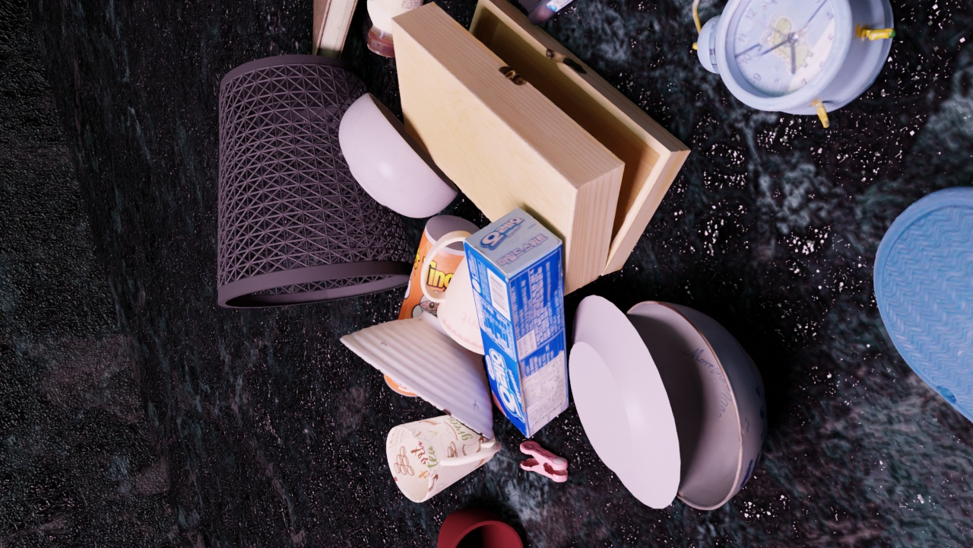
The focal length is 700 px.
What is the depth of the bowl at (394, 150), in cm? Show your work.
Edge pixels: (344, 112), (433, 215)
Physical span across the view ≈ 13.6 cm
Apparent span = √((433 - 344)² + (215 - 112)²) = 136 px
Distance = focal length × physical span / apparent span = 700 × 13.6 / 136 = 70.0 cm
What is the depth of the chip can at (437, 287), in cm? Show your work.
Edge pixels: (455, 215), (390, 388)
Physical span across the view ≈ 20.0 cm
Apparent span = √((455 - 390)² + (388 - 215)²) = 185 px
Distance = focal length × physical span / apparent span = 700 × 20.0 / 185 = 75.7 cm
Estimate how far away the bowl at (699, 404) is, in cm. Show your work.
Edge pixels: (664, 301), (720, 507)
Physical span across the view ≈ 15.0 cm
Apparent span = √((720 - 664)² + (507 - 301)²) = 213 px
Distance = focal length × physical span / apparent span = 700 × 15.0 / 213 = 49.3 cm
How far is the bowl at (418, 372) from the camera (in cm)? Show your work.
Edge pixels: (342, 336), (494, 436)
Physical span across the view ≈ 17.8 cm
Apparent span = √((494 - 342)² + (436 - 336)²) = 182 px
Distance = focal length × physical span / apparent span = 700 × 17.8 / 182 = 68.5 cm
